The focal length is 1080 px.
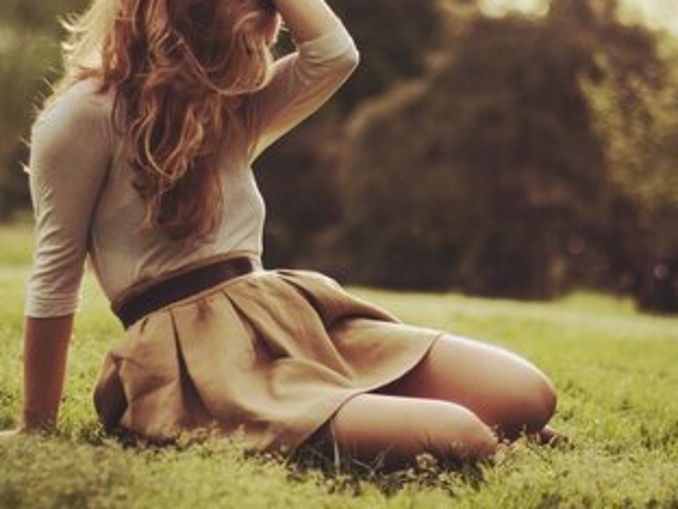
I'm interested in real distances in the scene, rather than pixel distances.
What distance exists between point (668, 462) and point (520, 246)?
19742 millimetres

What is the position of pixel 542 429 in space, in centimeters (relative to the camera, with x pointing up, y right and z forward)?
(-67, 78, 422)

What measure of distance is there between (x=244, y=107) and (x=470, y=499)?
168cm

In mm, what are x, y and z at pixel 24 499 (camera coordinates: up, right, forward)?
(-643, -828, 2898)

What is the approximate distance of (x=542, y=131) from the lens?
77.5 feet

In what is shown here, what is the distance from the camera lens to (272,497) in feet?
10.2

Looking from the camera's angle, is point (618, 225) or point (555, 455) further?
point (618, 225)

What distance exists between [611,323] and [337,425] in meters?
7.94

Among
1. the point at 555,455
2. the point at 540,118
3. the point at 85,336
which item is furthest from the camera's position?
the point at 540,118

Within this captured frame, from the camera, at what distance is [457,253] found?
77.5ft

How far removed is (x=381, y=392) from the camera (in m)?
3.89

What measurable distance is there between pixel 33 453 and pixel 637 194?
827 inches

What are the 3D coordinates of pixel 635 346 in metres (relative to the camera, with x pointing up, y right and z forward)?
(-0.69, 2.24, 8.22)

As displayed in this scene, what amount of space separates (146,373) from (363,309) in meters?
0.89

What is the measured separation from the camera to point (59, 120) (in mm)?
3594

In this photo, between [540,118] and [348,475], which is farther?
[540,118]

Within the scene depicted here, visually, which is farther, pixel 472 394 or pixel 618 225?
pixel 618 225

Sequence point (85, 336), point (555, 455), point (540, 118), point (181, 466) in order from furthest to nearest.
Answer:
point (540, 118), point (85, 336), point (555, 455), point (181, 466)

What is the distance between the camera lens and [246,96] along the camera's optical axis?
160 inches

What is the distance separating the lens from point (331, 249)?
24.3 m

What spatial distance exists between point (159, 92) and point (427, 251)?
796 inches

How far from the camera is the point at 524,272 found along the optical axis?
23.6 metres

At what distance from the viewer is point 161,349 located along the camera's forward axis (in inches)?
145
